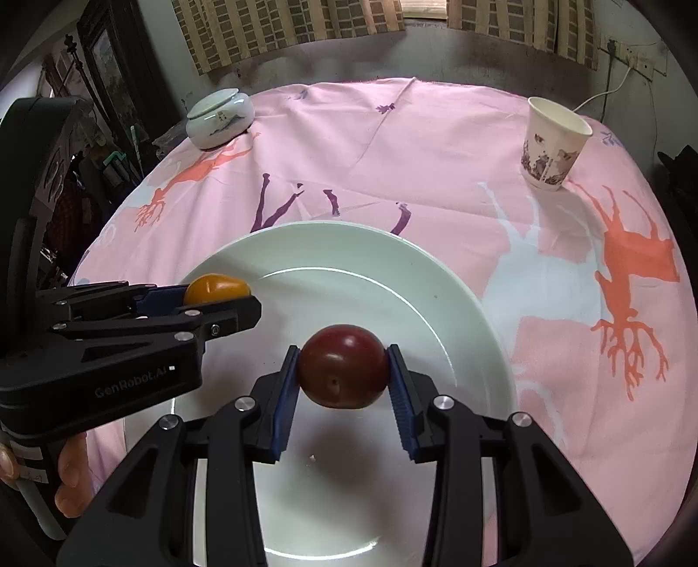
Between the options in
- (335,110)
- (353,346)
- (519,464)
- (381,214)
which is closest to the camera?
(519,464)

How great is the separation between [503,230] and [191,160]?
1.664ft

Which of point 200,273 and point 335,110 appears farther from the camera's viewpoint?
point 335,110

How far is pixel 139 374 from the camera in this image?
2.24 inches

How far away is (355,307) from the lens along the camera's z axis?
17.5 centimetres

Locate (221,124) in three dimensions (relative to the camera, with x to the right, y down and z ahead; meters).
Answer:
(-0.214, -0.278, 0.369)

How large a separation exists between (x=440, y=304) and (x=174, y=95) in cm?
176.9

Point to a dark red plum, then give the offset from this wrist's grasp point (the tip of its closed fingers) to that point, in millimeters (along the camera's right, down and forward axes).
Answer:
(343, 365), offset (-2, -4, -25)

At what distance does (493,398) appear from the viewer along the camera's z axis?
0.112 metres

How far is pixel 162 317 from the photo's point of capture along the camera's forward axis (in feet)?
0.285

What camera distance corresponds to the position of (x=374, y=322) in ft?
0.551

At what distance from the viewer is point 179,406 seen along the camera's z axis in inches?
6.34

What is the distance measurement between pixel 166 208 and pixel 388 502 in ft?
1.410

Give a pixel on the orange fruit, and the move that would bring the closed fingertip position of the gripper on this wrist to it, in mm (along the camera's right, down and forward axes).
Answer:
(216,288), offset (-73, -35, 9)

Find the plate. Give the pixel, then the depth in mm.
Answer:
(349, 262), 181 mm

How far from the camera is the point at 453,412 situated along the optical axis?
0.070 meters

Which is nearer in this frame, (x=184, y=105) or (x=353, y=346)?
(x=353, y=346)

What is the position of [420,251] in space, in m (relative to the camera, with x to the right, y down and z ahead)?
(0.045, -0.021, 0.158)

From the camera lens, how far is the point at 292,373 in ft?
0.326

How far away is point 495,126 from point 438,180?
0.533ft
